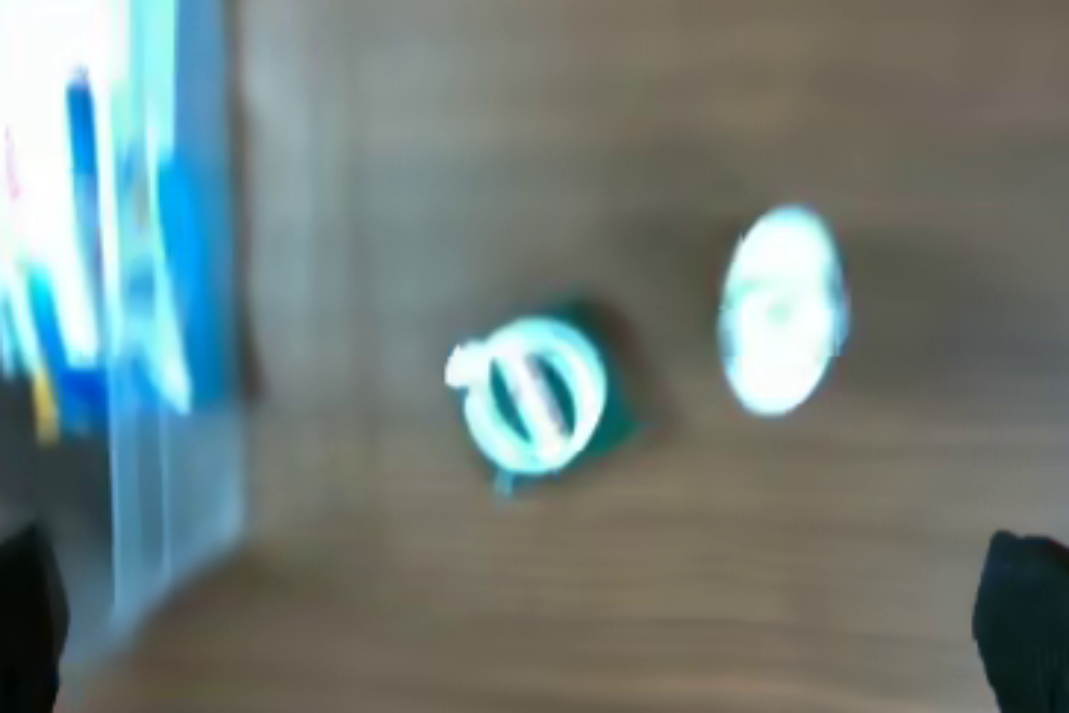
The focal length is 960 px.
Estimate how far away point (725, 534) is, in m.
0.390
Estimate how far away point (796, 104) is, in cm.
38.8
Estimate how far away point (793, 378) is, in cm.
28.3
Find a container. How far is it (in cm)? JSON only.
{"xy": [187, 493], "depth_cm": 44.7}
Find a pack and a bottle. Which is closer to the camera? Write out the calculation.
Pack: pixel (531, 399), depth ≈ 38.2 cm
Bottle: pixel (781, 310), depth ≈ 27.4 cm
Compare the depths: 27.4 < 38.2
Answer: bottle
